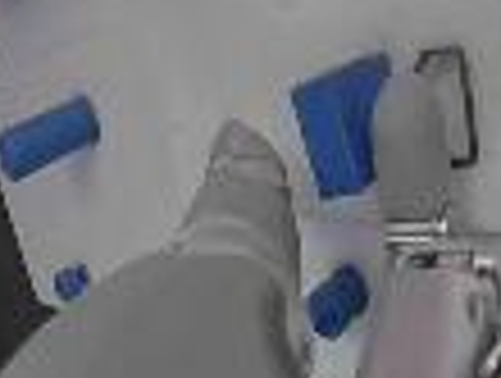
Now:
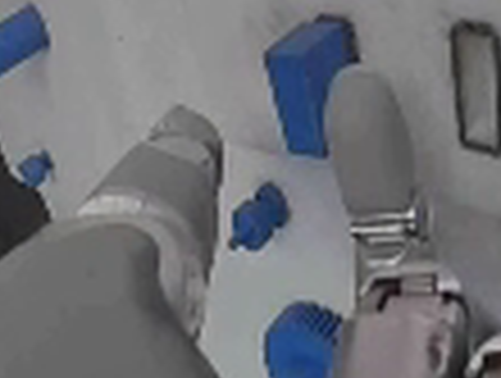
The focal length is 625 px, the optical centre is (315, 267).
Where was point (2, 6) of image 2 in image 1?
[48, 98]
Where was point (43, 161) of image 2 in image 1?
[78, 274]
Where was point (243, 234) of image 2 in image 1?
[322, 317]
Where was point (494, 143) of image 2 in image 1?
out of view
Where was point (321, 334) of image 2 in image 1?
out of view
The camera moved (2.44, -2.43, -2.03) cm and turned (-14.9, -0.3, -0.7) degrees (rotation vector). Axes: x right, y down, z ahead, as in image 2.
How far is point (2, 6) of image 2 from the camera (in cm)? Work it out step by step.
Same point in image 1: (48, 98)
Lens distortion: too large to triangulate
Estimated depth ≈ 23.0 cm
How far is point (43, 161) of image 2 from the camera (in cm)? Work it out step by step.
Same point in image 1: (78, 274)
Lens distortion: too large to triangulate
Estimated depth ≈ 26.3 cm
